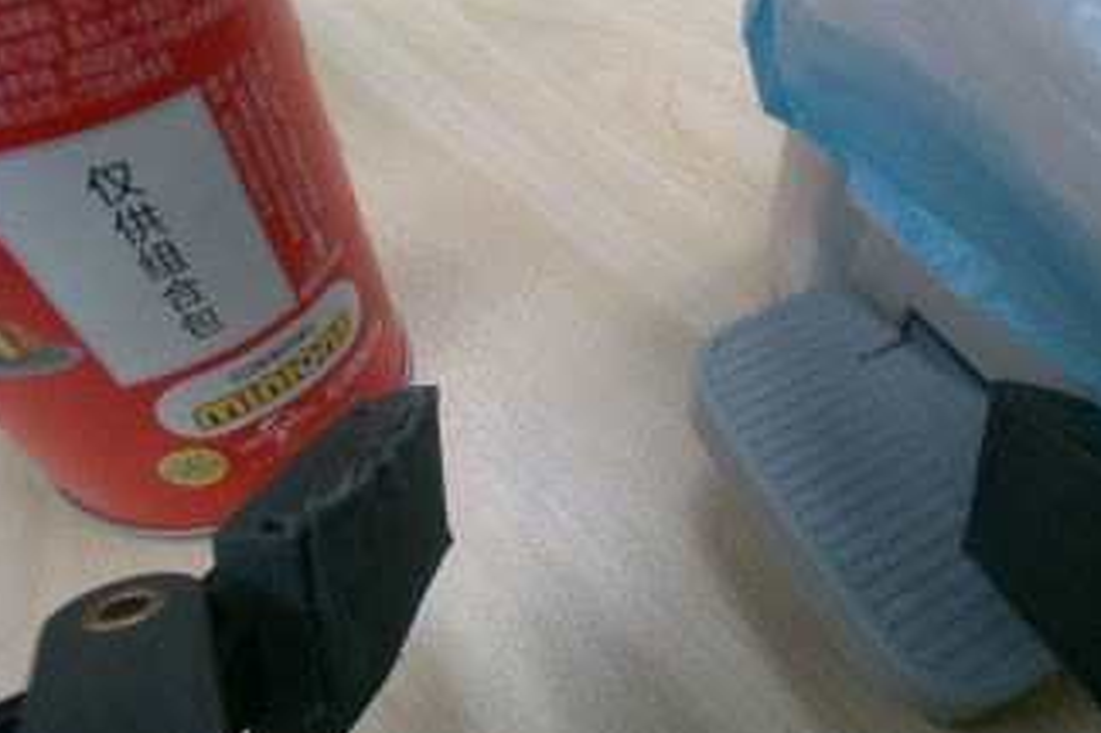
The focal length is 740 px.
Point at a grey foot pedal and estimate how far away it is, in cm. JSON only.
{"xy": [840, 404], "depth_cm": 10.5}
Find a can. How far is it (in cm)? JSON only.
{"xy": [161, 322], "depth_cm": 9.8}
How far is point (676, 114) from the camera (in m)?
0.220
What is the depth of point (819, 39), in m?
0.090
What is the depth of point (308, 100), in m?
0.104
